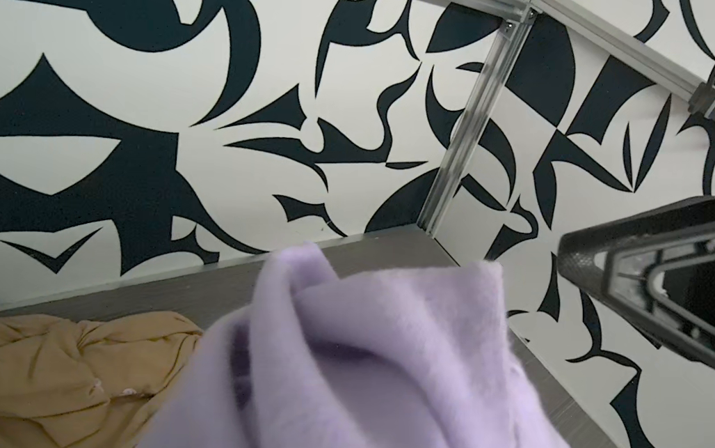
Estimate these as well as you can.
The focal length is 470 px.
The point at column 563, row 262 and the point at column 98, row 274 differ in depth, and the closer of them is the point at column 563, row 262.
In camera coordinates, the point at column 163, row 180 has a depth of 630mm.
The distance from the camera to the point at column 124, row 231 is 643mm.
